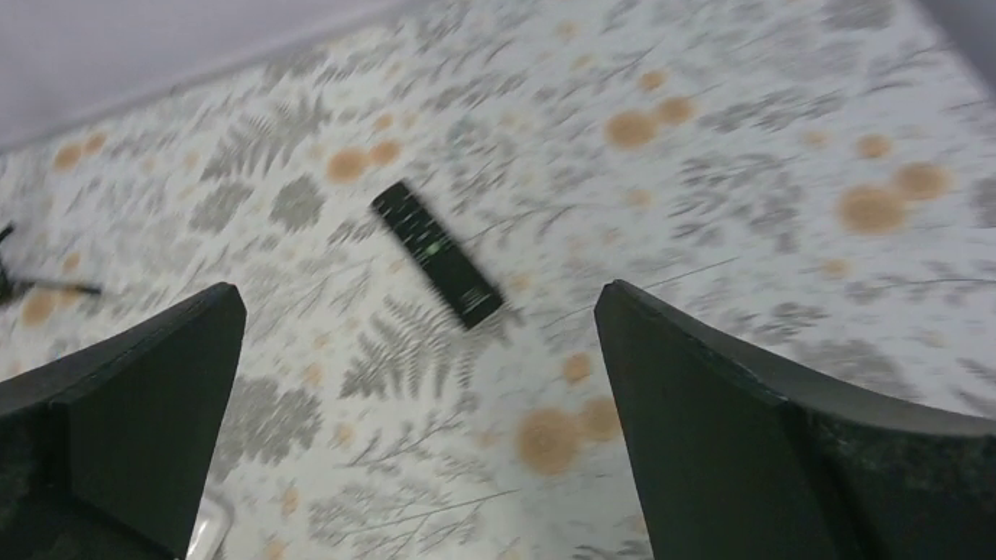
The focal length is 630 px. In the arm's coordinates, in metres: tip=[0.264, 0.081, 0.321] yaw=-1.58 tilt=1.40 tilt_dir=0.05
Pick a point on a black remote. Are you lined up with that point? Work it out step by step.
Black remote: pixel (464, 288)
Going straight down, the gripper lands at: (574, 475)
Offset right in the image ≈ -0.067 m
Offset up in the image ≈ 0.138 m
Image right, in the arm's axes = (cos(yaw), sin(yaw)) = (cos(-1.58), sin(-1.58)) = (-0.009, -1.000)
Image up, in the arm's axes = (-sin(yaw), cos(yaw)) = (1.000, -0.009)
Move = offset right * image right + offset up * image up = -0.067 * (-0.009, -1.000) + 0.138 * (1.000, -0.009) = (0.139, 0.066) m
Target = tip + move = (0.264, 0.081) + (0.139, 0.066) = (0.403, 0.147) m
Length of the move = sqrt(0.139^2 + 0.066^2) = 0.154 m
Lined up (within 0.02 m)? 0.154 >= 0.02, so no
